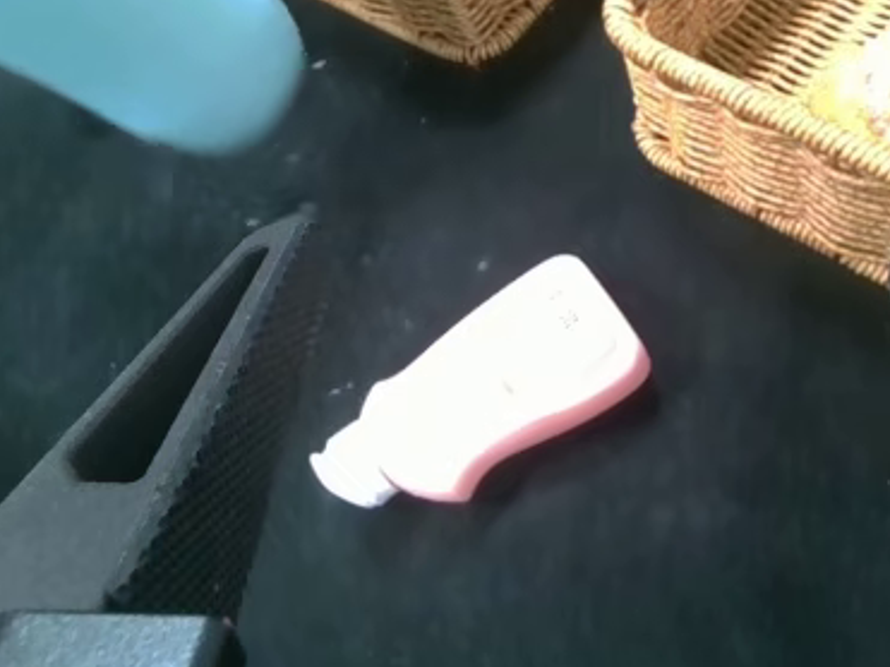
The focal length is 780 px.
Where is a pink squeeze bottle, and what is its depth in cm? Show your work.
Position in the image: (538, 363)
Opposite edges: (351, 502), (614, 305)
Apparent size = sqrt((614 - 351)^2 + (502 - 305)^2) = 329 px
Actual size: about 11.0 cm
Depth = focal length * actual size / apparent size = 780 * 11.0 / 329 = 26.1 cm
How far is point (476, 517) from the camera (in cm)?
26.2
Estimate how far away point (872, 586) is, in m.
0.222
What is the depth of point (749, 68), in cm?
31.3
